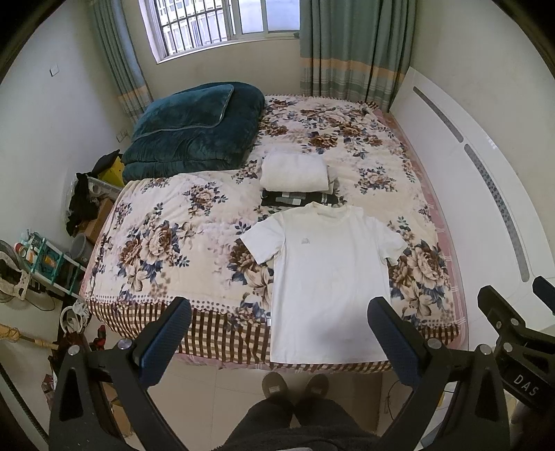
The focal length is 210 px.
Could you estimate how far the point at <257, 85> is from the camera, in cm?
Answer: 119.4 centimeters
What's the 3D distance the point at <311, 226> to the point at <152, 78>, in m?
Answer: 1.654 meters
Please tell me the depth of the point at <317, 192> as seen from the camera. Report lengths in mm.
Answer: 663 millimeters
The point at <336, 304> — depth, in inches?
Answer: 20.4 inches
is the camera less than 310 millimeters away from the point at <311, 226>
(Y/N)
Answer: N
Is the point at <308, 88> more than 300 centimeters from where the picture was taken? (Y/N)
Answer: N
